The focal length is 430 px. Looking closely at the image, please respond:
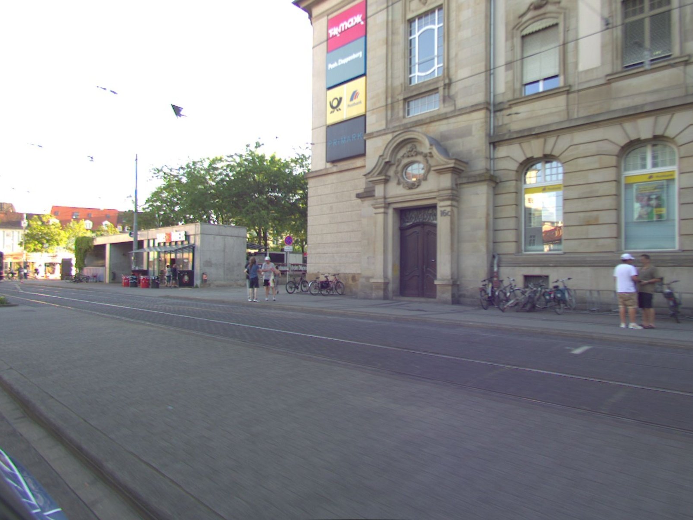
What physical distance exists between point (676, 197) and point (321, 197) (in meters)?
16.7

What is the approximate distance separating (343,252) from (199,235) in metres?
13.8

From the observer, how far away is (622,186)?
14.1 metres

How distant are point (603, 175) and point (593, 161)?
2.02 feet

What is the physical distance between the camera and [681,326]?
10665 millimetres

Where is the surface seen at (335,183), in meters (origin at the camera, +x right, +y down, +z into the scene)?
(-0.58, -4.16, 24.09)

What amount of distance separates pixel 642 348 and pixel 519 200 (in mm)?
9451

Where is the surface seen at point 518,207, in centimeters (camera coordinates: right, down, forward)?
(658, -195, 1633)

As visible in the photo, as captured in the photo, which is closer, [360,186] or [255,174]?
[360,186]

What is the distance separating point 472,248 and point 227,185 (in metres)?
29.5

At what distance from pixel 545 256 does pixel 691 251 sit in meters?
4.21

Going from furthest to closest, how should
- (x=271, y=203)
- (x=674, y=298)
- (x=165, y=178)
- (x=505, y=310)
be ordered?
(x=165, y=178)
(x=271, y=203)
(x=505, y=310)
(x=674, y=298)

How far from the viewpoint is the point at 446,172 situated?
16922 mm

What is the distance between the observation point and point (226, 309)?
51.3ft

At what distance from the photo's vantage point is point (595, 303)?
13.9 meters

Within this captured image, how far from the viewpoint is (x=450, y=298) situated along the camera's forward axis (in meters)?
16.7

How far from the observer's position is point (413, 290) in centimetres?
1907

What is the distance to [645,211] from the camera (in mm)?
13839

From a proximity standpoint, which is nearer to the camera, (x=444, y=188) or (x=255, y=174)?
(x=444, y=188)

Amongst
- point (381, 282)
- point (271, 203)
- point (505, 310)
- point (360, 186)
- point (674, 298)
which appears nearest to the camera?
point (674, 298)

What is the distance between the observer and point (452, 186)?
16876 mm

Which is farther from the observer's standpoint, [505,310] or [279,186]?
[279,186]

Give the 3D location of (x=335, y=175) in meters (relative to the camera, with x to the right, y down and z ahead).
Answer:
(-0.57, -4.56, 24.05)
